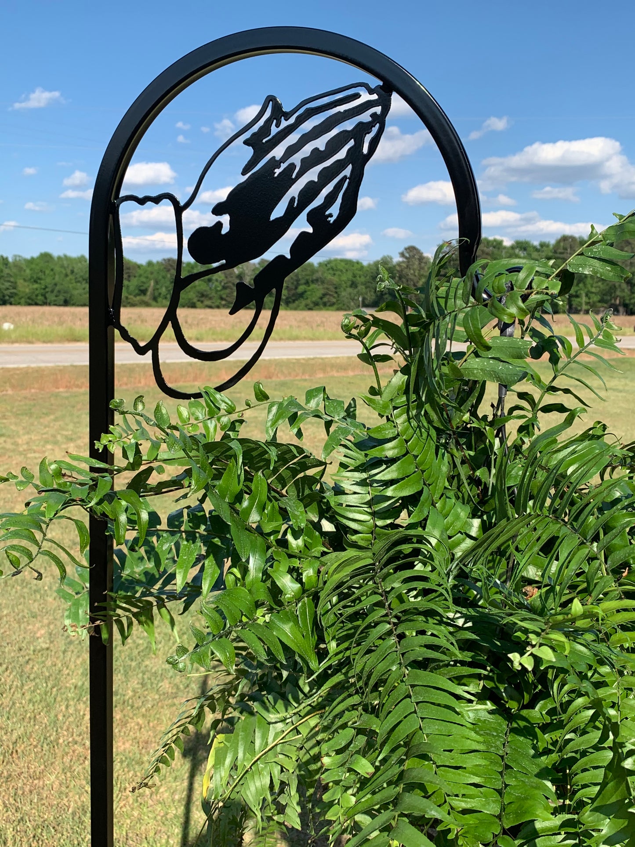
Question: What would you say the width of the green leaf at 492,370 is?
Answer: 2.2 centimetres

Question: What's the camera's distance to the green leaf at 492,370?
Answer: 90.0 centimetres

